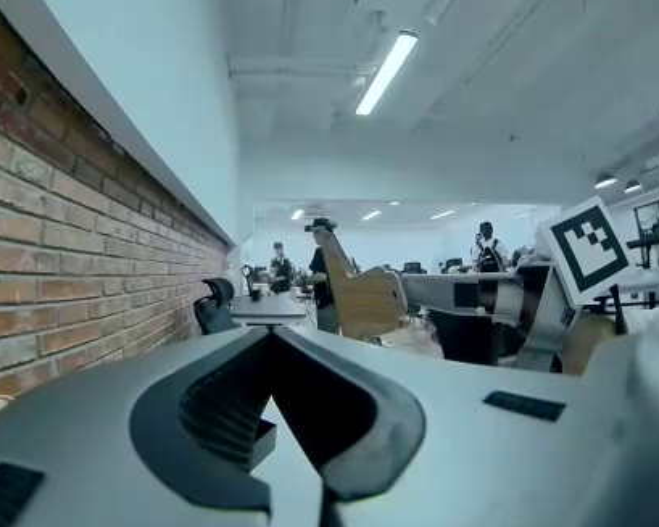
point (479, 128) depth estimate: 3.772 metres
estimated 3D distance, point (105, 73) to point (277, 65): 1.971 metres
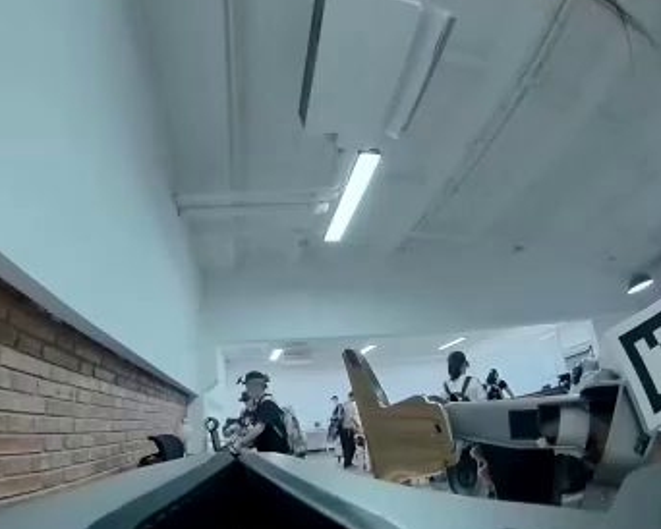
point (240, 151) depth estimate: 2.450 metres
estimated 3D distance, point (66, 103) to point (240, 151): 1.909 metres
